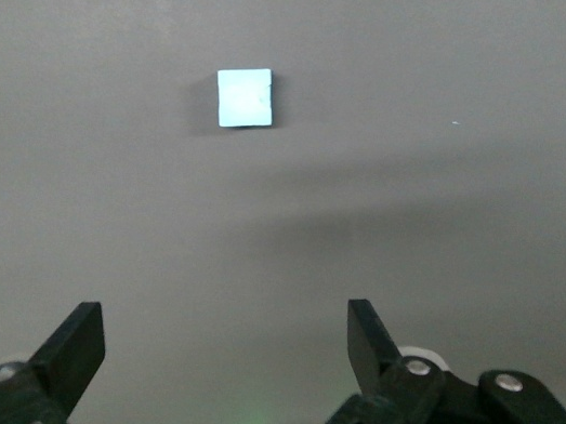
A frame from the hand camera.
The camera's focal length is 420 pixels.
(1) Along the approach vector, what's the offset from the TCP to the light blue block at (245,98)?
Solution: It's 32.1 centimetres.
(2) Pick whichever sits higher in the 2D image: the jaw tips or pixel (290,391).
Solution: In the 2D image, the jaw tips appear higher than pixel (290,391).
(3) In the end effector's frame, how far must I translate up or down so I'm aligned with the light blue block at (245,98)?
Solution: Go 11.4 centimetres up.
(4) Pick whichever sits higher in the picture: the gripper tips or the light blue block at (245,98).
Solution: In the picture, the light blue block at (245,98) appears higher than the gripper tips.
